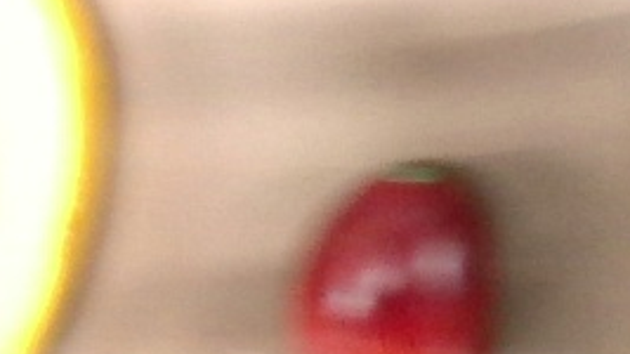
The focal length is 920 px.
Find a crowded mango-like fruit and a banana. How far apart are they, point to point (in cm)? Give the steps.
Crowded mango-like fruit: at (392, 333), depth ≈ 27.1 cm
Banana: at (12, 135), depth ≈ 28.6 cm
Offset across the image ≈ 13.2 cm
Depth offset = 28.6 − 27.1 = 1.5 cm
Total distance = √(offset across the image² + depth offset²) = √(13.2² + 1.5²) = 13.3 cm
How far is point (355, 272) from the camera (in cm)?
27.0
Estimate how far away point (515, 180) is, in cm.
31.1
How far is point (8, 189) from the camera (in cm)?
29.1
